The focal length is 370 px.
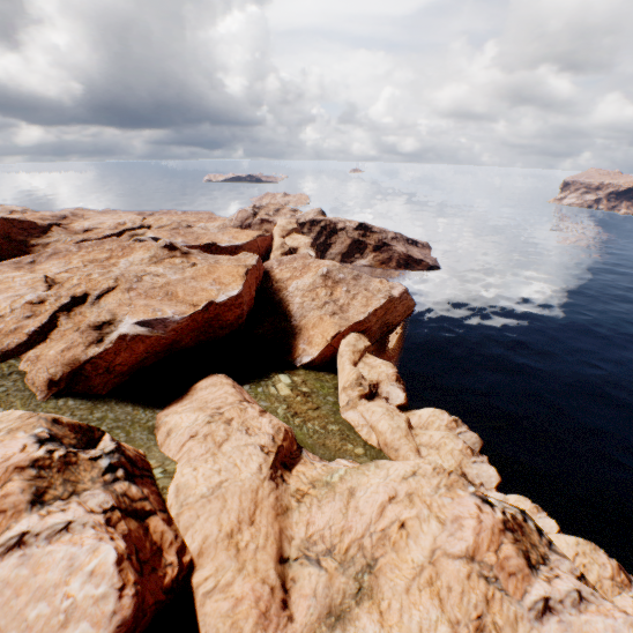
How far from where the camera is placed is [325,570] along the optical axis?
2066 centimetres

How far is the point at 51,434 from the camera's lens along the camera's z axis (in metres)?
21.0

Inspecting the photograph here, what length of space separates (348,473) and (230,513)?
837 cm

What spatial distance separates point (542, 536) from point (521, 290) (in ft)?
219

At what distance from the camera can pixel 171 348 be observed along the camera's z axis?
4141 centimetres

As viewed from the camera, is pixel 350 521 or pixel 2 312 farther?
pixel 2 312

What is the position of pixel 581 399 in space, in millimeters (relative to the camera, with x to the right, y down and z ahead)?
(32983, 10285, 46603)

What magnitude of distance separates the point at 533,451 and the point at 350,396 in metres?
19.4

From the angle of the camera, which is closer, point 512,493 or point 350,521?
point 350,521

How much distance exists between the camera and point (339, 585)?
20.0 metres

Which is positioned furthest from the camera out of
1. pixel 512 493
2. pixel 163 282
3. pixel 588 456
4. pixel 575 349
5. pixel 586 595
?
pixel 575 349

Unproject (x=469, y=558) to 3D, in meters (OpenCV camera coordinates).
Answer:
(8.16, 12.92, 19.91)

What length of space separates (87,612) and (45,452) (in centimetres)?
845

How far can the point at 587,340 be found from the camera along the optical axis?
6035 cm

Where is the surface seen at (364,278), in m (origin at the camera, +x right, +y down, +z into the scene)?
(8.04, -6.32, 62.40)

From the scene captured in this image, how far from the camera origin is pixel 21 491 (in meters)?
17.8

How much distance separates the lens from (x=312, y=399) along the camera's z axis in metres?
41.3

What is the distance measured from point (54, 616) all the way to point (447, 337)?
5539 cm

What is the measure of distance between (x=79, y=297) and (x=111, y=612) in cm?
3604

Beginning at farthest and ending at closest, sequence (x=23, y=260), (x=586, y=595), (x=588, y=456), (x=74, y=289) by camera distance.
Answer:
(x=23, y=260) → (x=74, y=289) → (x=588, y=456) → (x=586, y=595)

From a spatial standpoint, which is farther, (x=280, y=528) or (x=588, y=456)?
(x=588, y=456)

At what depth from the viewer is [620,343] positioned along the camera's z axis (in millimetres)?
59649

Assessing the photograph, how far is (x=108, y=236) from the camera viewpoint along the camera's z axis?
73222 mm
